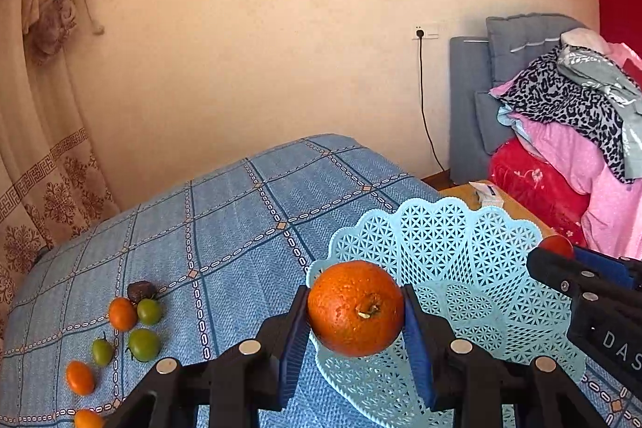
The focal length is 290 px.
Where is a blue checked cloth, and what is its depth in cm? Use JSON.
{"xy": [227, 247], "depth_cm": 33.3}
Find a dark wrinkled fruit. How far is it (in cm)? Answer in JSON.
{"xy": [139, 291], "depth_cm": 25.0}
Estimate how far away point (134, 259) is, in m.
0.327
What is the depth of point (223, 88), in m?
0.937
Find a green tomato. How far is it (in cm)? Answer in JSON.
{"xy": [144, 343], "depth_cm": 20.1}
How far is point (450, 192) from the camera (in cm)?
113.6
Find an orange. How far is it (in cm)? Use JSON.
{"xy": [354, 303], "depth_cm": 9.5}
